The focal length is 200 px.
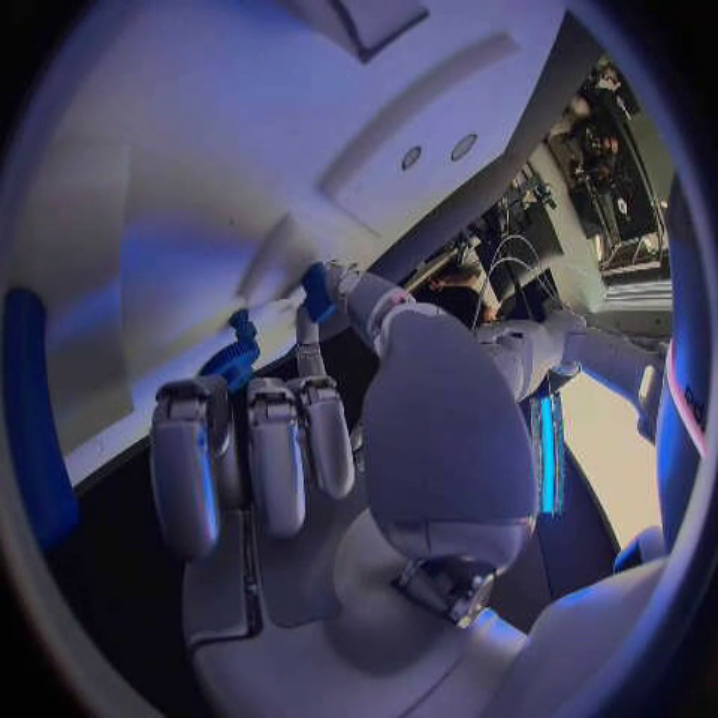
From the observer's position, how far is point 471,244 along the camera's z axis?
3.457 feet

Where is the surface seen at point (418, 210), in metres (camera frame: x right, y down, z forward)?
(0.061, -0.112, 0.165)

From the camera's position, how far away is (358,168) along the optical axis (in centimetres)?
7.4

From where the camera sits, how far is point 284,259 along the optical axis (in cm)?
10.3

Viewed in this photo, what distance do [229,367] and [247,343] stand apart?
4.5 cm

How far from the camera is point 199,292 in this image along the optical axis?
0.254 ft

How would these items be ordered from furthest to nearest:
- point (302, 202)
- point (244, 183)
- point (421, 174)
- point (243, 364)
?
point (243, 364)
point (421, 174)
point (302, 202)
point (244, 183)

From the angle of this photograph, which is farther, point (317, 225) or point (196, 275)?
point (317, 225)

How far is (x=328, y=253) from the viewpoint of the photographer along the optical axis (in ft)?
0.44

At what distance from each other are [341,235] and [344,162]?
56mm

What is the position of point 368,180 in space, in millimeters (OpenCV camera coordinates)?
(8, -70, 84)

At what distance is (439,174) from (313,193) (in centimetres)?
10.1

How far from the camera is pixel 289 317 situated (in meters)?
0.20

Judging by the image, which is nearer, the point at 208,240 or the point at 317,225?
the point at 208,240

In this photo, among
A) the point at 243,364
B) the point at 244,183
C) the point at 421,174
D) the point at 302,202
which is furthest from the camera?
the point at 243,364

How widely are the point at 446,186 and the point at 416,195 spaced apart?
4.8 cm

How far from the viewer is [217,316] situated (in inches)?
4.12

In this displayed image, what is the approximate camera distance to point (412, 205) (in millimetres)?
147

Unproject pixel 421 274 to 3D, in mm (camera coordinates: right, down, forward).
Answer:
(514, -506, 1425)

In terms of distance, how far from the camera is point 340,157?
2.73 inches

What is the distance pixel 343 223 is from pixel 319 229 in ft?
0.06

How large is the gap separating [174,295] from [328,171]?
0.08m
